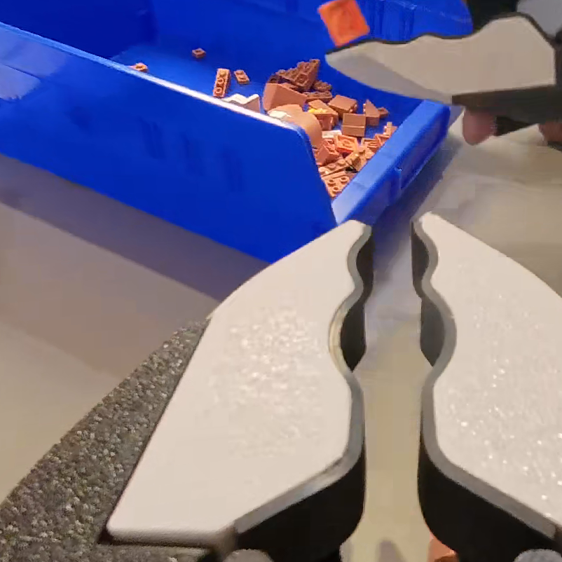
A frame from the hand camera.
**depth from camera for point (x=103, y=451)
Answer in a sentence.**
Point (x=103, y=451) sits about 0.08 meters away.

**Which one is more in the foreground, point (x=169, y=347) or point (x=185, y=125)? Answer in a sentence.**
Point (x=169, y=347) is the nearer one.

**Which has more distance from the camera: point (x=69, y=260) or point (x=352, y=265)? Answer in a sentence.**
It would be point (x=69, y=260).

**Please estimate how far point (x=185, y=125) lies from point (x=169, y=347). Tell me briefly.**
0.19 meters or so.

